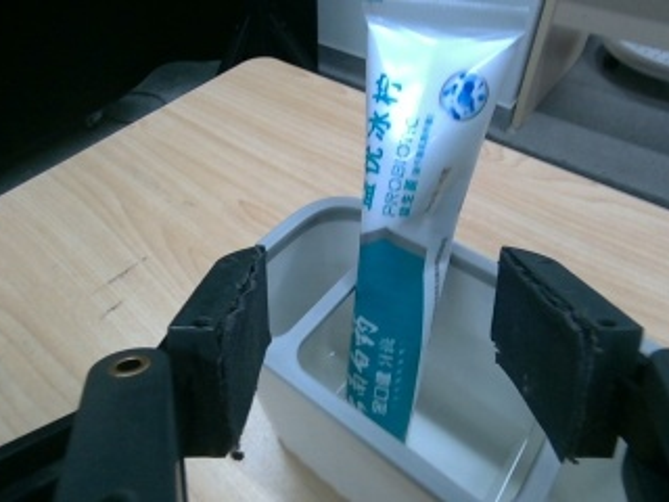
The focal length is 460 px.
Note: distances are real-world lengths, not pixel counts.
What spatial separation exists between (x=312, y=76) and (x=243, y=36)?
3.287 feet

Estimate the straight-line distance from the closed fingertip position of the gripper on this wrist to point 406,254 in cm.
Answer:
3.3

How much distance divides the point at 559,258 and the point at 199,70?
5.218ft

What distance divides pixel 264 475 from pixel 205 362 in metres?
0.18

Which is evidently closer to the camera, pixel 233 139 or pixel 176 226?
pixel 176 226

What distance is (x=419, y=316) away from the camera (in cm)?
15.4

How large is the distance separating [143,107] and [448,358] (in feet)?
5.24

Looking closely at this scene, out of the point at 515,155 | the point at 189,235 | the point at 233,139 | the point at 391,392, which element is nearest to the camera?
the point at 391,392

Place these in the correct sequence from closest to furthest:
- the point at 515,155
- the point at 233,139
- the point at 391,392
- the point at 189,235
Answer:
the point at 391,392 < the point at 189,235 < the point at 515,155 < the point at 233,139

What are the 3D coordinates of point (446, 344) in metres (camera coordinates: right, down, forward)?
(0.049, 0.041, 0.199)

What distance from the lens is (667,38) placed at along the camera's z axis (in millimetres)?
1014

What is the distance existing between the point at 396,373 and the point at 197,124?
1.123ft

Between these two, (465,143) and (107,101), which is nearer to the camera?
(465,143)

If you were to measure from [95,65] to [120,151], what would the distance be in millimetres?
1137

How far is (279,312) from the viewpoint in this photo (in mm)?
191

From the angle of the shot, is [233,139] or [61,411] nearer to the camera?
[61,411]

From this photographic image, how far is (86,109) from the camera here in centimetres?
136.3

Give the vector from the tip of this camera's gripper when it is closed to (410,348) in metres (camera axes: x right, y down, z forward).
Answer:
(0.015, 0.027, 0.046)

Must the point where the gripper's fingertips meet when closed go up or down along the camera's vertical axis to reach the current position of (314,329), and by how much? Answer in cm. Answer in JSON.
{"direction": "down", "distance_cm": 1.9}

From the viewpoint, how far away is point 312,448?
0.589ft

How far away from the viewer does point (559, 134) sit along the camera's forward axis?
134.7cm

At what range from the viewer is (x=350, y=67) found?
5.403 feet

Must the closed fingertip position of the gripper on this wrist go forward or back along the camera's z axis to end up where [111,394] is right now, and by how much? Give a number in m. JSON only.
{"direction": "back", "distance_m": 0.051}

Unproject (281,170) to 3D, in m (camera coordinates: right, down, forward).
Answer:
(-0.044, -0.066, 0.376)

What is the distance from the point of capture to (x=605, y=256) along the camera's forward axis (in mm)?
303

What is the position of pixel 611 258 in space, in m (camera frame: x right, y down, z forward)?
(0.188, 0.005, 0.302)

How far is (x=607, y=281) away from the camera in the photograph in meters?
0.29
